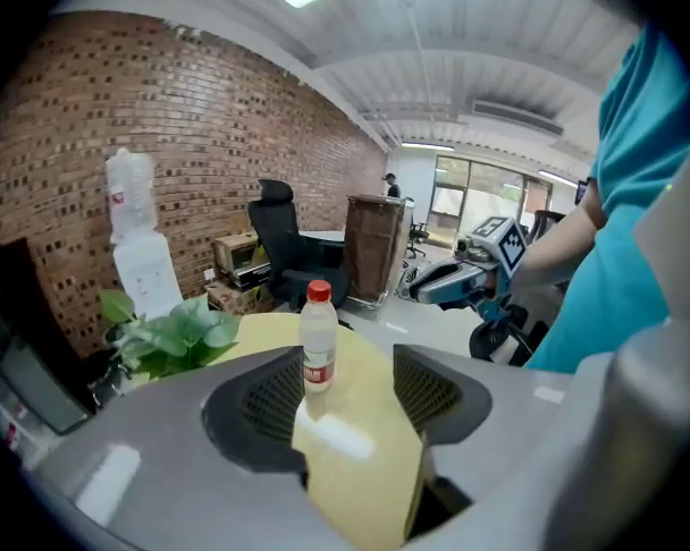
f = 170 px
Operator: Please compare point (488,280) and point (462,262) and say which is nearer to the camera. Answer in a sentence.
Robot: When point (488,280) and point (462,262) are compared by distance to the camera, the closer is point (488,280).
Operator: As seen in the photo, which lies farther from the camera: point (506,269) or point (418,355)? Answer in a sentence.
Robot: Seen from the camera, of point (506,269) and point (418,355) the further one is point (506,269).
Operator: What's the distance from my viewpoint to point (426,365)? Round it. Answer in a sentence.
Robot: From the look of it, point (426,365) is 6 centimetres from the camera.
